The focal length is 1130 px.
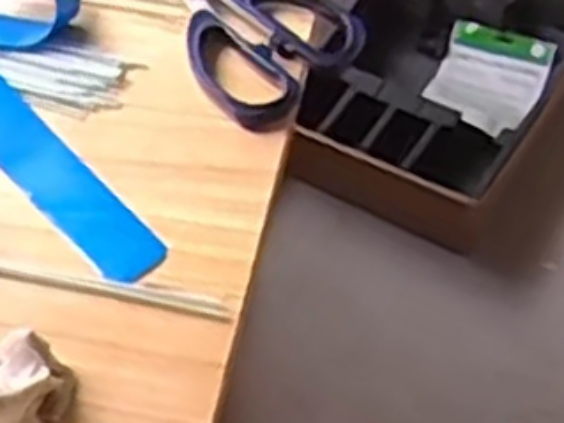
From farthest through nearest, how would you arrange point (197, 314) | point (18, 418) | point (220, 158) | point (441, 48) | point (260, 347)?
point (441, 48)
point (260, 347)
point (220, 158)
point (197, 314)
point (18, 418)

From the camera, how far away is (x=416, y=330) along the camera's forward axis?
3.584 ft

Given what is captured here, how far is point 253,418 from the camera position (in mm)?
1036

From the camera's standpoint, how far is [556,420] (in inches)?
42.22

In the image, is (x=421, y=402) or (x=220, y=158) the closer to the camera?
(x=220, y=158)

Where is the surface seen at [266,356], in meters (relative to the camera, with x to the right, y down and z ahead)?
(-0.015, 0.135, 1.047)

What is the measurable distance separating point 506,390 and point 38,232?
61.7 centimetres

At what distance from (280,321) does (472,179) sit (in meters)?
0.295

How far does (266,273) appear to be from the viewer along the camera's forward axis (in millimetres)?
1080

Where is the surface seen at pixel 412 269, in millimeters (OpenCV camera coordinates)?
(131, 59, 1135)

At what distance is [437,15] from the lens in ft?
4.351

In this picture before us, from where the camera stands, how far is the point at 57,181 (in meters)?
0.611

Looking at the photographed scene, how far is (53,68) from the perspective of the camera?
0.650m

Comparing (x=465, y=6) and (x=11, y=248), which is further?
(x=465, y=6)

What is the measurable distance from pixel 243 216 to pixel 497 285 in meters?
0.609

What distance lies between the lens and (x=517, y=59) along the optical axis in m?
1.316

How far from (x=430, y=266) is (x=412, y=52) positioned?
0.290 m

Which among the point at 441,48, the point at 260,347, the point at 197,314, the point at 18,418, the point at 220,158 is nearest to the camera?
the point at 18,418

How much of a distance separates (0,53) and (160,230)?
153mm

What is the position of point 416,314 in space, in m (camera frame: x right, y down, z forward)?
(0.131, 0.100, 1.101)

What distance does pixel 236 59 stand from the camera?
655 mm

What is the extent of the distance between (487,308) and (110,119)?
1.956 ft

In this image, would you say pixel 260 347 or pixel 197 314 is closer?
pixel 197 314
